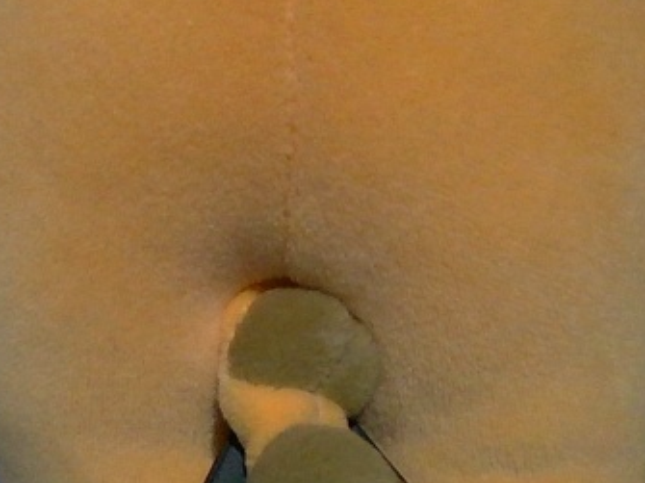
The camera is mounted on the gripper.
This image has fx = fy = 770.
Camera-to-yellow-orange plush animal at (318, 64) range, in inches? Answer in JSON.
=> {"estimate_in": 3.1}
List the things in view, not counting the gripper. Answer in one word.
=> Plush
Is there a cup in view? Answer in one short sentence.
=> No, there is no cup in view.
Can you tell how far the spot at (278, 35) is from the camera, in inches? Answer in JSON.
=> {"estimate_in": 3.0}
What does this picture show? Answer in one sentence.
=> It shows a close-up of soft, fuzzy yellow-orange material with a seam down the middle and a rounded part with olive-brown patches sticking out near the bottom.
